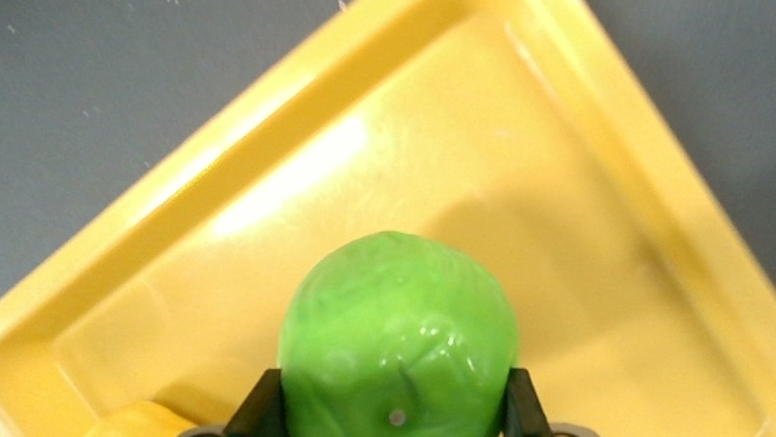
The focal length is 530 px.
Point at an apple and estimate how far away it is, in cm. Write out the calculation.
Pixel: (399, 341)
Opposite edges: (281, 339), (502, 390)
Apparent size = sqrt((502 - 281)^2 + (390 - 339)^2) = 227 px
Actual size ≈ 6.1 cm
Depth = focal length * actual size / apparent size = 530 * 6.1 / 227 = 14.2 cm
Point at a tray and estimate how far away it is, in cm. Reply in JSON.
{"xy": [466, 110], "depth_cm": 21.6}
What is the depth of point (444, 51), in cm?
21.4
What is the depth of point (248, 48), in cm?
22.9
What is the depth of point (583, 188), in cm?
21.4
